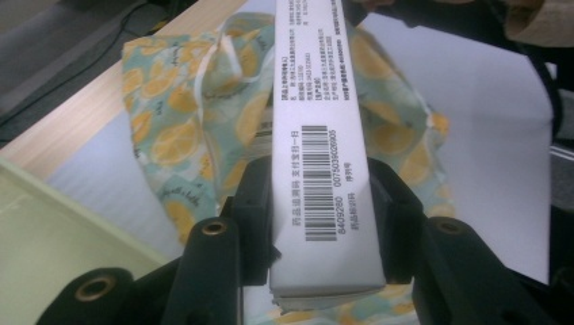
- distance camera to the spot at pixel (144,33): 153.9 cm
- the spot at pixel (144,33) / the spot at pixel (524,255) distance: 177.4 cm
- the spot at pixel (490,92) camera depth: 40.5 cm
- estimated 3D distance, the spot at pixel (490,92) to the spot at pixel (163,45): 44.0 cm
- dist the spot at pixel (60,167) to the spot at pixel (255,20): 26.7 cm
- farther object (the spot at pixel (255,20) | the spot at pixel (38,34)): The spot at pixel (38,34)
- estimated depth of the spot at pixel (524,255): 28.8 cm
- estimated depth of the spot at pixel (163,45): 35.9 cm
